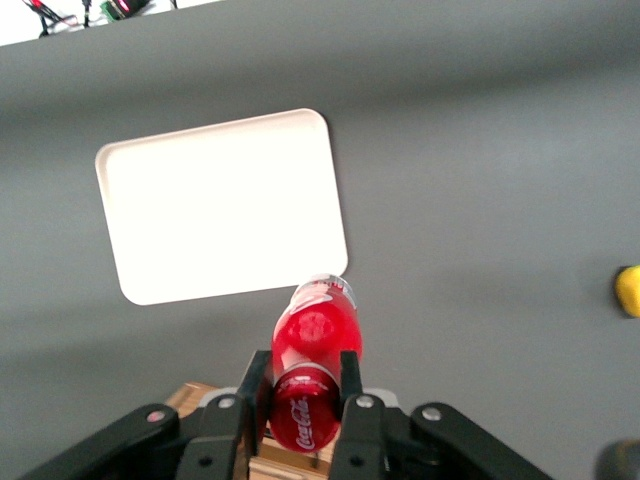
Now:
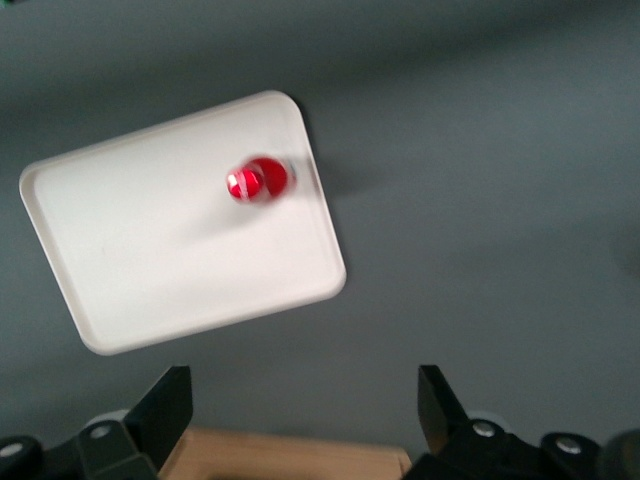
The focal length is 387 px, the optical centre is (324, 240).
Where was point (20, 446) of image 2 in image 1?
on the gripper
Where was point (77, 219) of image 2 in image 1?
[136, 191]
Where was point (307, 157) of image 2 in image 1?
[328, 166]
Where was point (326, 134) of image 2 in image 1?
[346, 149]
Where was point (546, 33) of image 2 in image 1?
[536, 90]
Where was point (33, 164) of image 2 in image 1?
[110, 144]
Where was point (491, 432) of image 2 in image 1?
on the gripper
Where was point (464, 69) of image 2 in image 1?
[465, 110]
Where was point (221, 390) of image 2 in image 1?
[228, 352]
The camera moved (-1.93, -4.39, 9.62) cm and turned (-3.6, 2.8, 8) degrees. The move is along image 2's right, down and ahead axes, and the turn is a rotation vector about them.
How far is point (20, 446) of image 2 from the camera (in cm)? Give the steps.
Same point in image 1: it moves with the camera, so can't triangulate
Estimated depth ~ 9.1 cm
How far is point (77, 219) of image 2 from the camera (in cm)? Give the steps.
Same point in image 1: (136, 191)
Lens distortion: small
Corrected for the turn = (136, 191) rotated by (3.6, -2.8, -8) degrees = (104, 194)
Disparity in x = 104 - 77 = 27 px
Pixels from centre = 104 - 324 = -220 px
Depth = (focal length * move right - pixels from centre * move ahead) / disparity = (387 * (-1.93) - (-220) * 9.62) / 27 = (-746.91 - (-2116.4)) / 27 = 1369.49 / 27 = 50.7 cm
